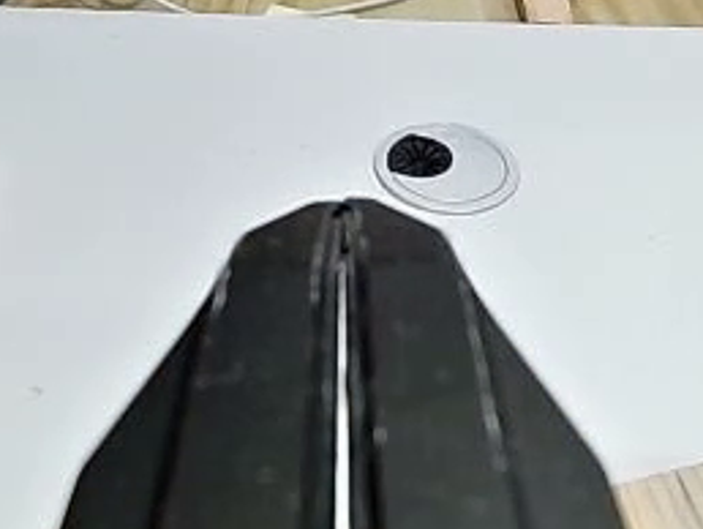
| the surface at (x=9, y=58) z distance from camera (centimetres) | 37.1 |
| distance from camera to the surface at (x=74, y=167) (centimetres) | 31.8 |
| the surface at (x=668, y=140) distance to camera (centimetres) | 34.5 |
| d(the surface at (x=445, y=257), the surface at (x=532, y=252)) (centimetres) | 22.1 |
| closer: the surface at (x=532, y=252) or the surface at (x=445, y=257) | surface at (x=445, y=257) |
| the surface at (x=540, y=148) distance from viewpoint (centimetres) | 33.9 |
